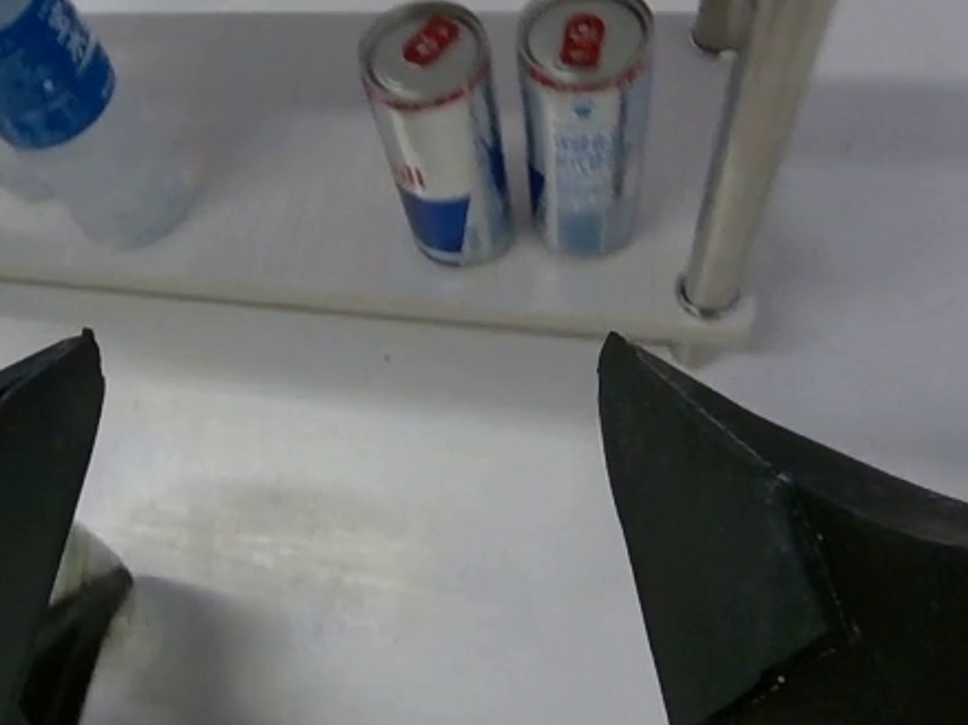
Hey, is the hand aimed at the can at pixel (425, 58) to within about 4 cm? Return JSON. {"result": false}
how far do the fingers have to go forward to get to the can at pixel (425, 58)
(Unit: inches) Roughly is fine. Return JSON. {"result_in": 8}
